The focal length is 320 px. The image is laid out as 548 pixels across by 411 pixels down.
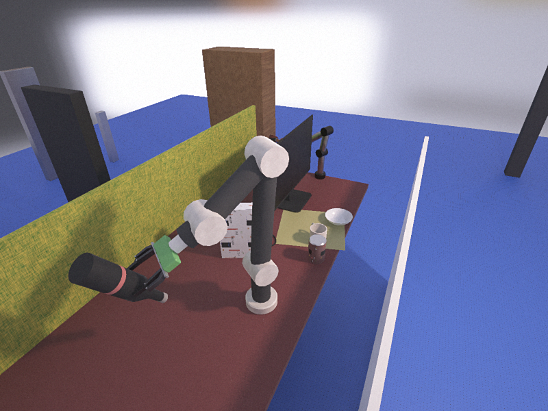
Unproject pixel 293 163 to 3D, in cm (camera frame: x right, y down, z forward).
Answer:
(10.3, -22.2, 170.0)

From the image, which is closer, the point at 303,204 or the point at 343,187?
the point at 303,204

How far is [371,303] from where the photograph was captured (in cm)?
216.3

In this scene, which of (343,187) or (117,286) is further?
(343,187)

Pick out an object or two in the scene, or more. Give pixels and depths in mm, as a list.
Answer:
- monitor (295,168): 1746 mm
- can (316,248): 1336 mm
- bottle (110,279): 790 mm
- bowl (338,216): 1680 mm

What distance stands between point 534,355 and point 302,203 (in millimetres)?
1586

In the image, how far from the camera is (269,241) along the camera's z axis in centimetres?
103.5

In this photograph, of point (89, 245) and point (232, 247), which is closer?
point (89, 245)

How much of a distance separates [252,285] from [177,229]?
0.40 metres

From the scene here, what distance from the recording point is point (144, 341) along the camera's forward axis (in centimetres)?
107.8

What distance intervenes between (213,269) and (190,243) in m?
0.54

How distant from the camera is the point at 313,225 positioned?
1501 millimetres

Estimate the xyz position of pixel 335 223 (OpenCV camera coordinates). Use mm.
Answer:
(305, 89, 1584)

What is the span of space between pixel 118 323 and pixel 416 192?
1190 millimetres

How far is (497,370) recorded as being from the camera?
69.44 inches

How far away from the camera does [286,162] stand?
0.90 metres

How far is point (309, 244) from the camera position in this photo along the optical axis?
1.36 meters

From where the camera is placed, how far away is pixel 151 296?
3.074 feet
